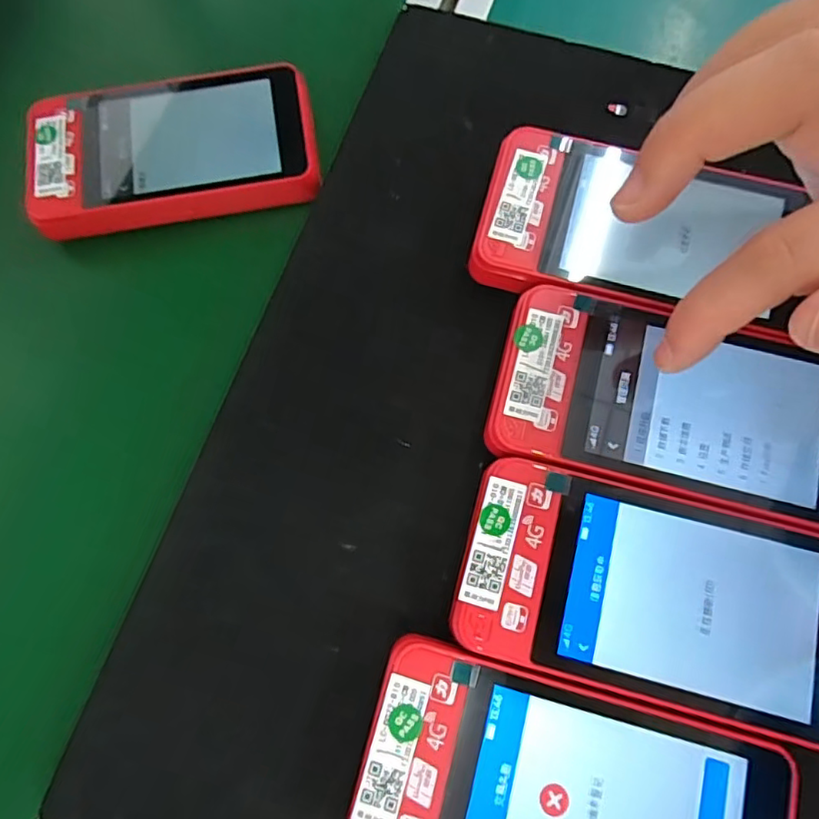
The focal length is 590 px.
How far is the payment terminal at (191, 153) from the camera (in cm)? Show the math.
Edge pixels: (24, 175), (316, 132)
Real span ≈ 12.6 cm
Span in the image = √((316 - 24)² + (175 - 132)²) = 295 px
Distance from the camera = focal length × real span / span in the image = 590 × 12.6 / 295 = 25.2 cm
